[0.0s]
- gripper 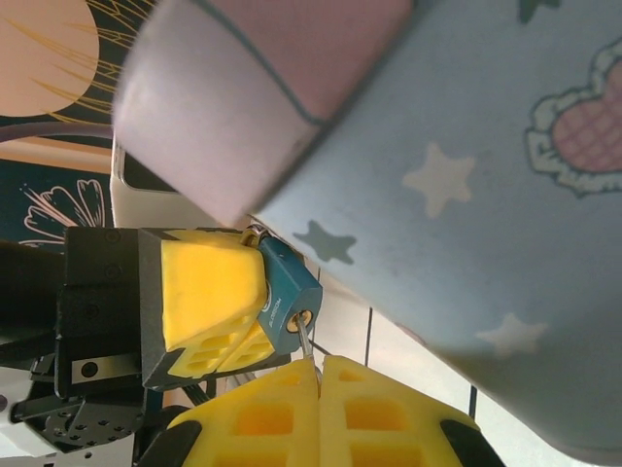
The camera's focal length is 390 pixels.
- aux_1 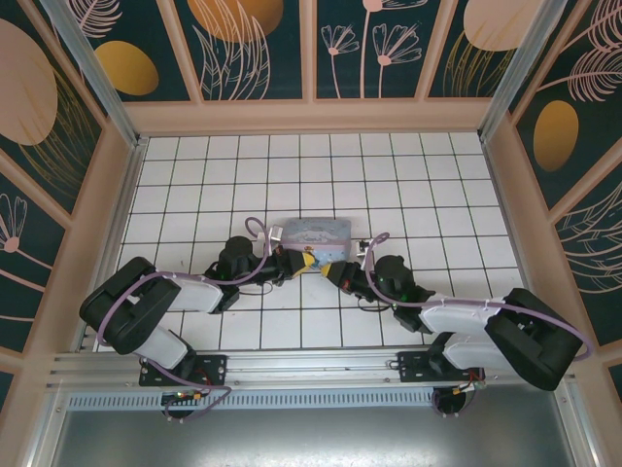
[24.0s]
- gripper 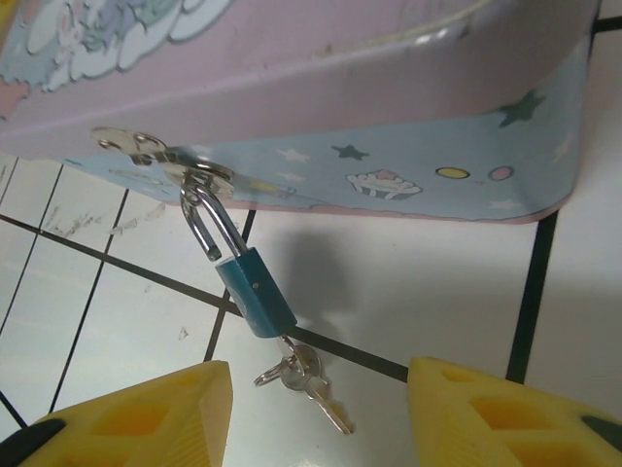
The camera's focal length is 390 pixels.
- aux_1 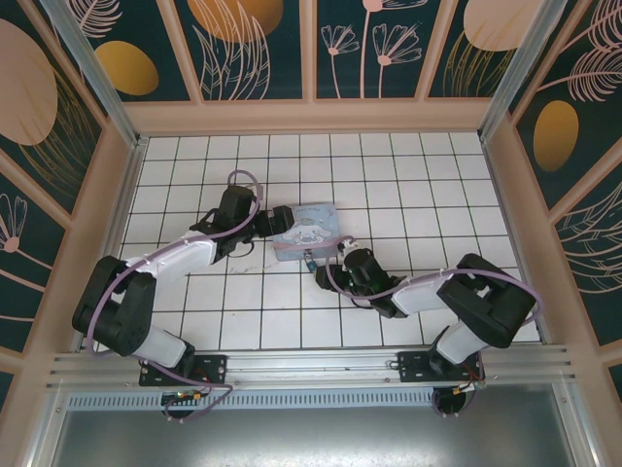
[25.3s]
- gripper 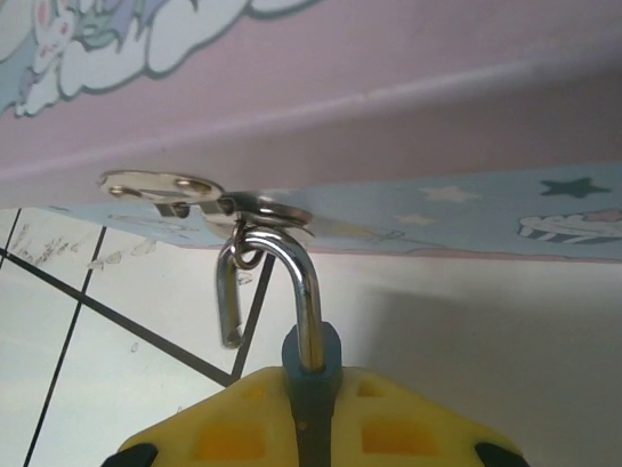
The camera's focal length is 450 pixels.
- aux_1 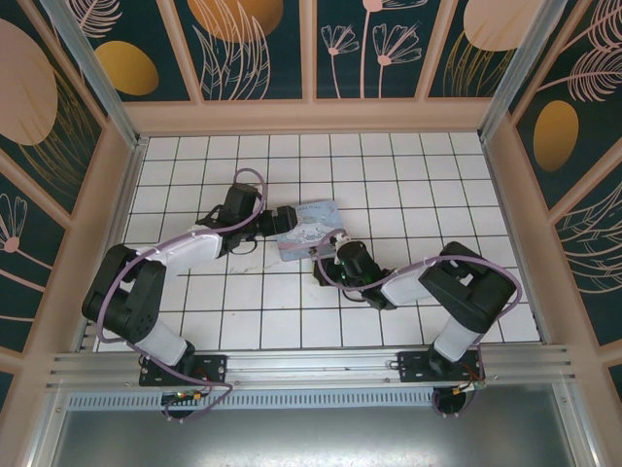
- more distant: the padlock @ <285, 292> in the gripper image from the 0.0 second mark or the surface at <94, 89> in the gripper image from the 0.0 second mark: surface at <94, 89> in the gripper image from the 0.0 second mark
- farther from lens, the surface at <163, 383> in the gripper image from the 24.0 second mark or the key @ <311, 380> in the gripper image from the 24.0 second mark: key @ <311, 380> in the gripper image from the 24.0 second mark
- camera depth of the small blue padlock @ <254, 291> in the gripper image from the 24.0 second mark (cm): 10.4
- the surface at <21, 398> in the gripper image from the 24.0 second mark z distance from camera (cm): 21.8
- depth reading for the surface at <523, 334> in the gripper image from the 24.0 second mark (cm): 9.0
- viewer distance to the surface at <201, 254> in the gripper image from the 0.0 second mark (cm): 11.4
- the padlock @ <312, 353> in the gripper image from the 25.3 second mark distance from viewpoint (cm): 8.0
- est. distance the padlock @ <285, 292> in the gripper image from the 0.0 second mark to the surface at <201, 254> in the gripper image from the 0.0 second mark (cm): 3.0
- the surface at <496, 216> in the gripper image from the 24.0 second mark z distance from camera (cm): 9.5
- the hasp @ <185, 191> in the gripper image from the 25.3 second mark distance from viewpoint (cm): 6.9
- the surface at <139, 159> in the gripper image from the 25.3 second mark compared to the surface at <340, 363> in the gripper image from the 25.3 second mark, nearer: surface at <139, 159> in the gripper image from the 25.3 second mark
